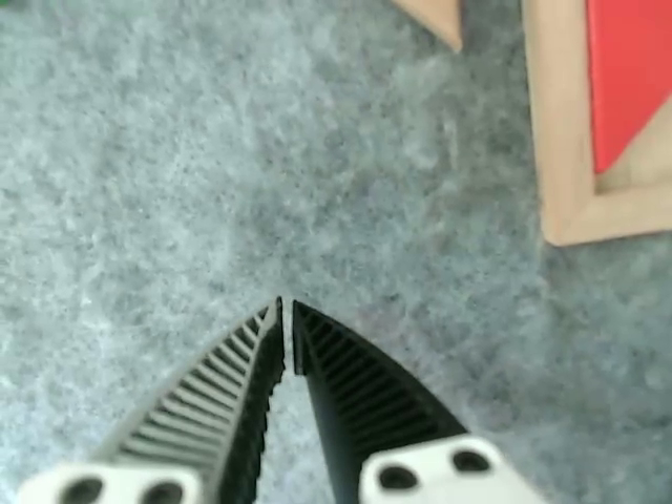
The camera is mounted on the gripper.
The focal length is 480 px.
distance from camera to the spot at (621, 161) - 11.3 centimetres
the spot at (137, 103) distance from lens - 12.0 centimetres
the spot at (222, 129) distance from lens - 12.1 centimetres
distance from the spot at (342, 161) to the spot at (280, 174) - 1.6 centimetres
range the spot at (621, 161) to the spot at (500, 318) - 4.9 centimetres
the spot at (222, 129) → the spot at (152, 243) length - 3.7 centimetres
